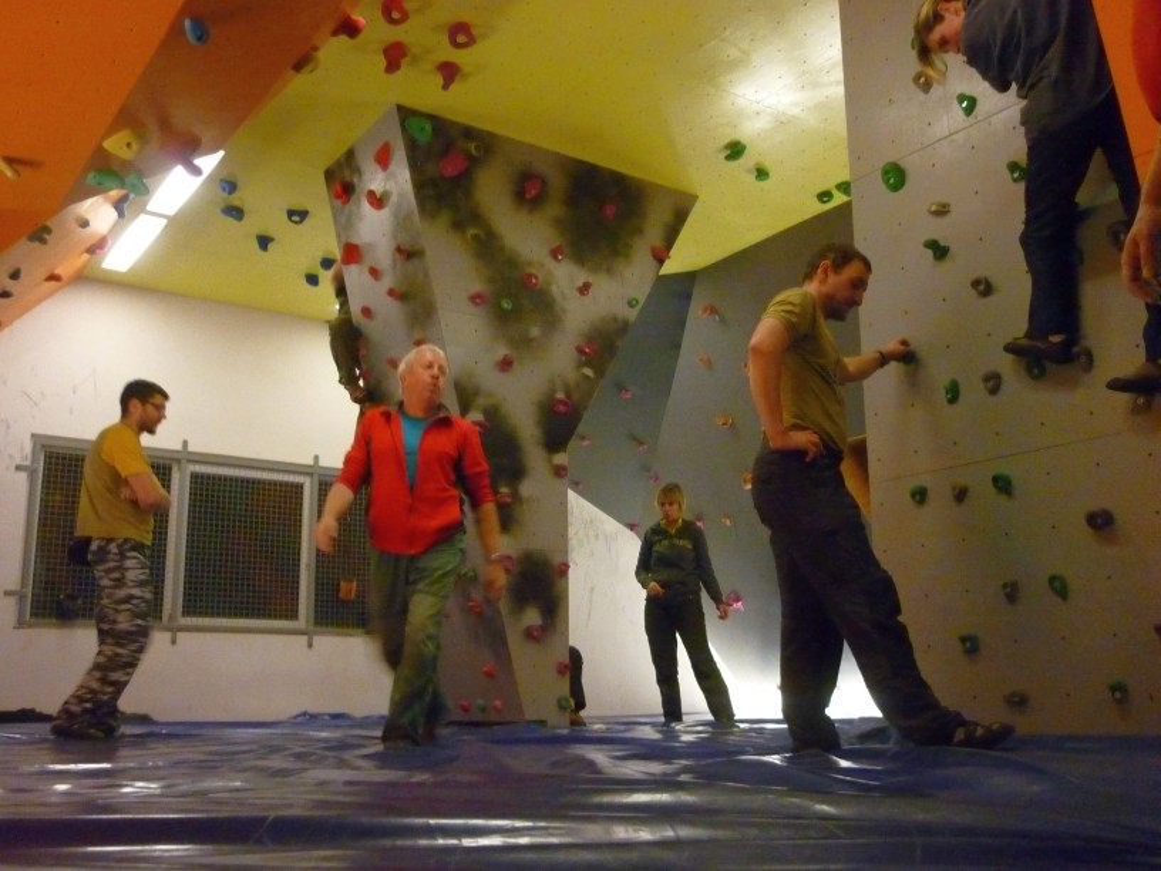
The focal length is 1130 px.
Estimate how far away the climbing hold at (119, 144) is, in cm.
485.5
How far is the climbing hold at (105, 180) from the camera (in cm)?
513.3
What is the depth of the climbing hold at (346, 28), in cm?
475.4
